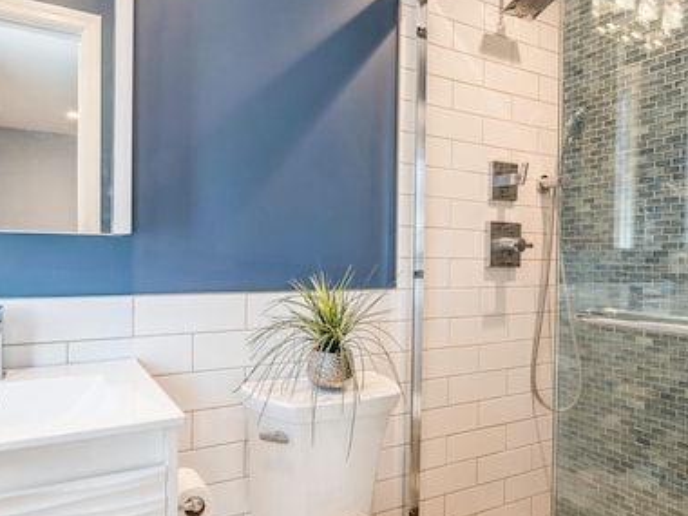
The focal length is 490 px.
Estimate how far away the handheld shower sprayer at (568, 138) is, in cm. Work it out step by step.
Endpoints: (584, 107), (543, 194)
Physical size ≈ 29.9 cm
Size in the image = √((584 − 543)² + (194 − 107)²) = 96 px
Distance = focal length × physical size / size in the image = 490 × 29.9 / 96 = 152.6 cm
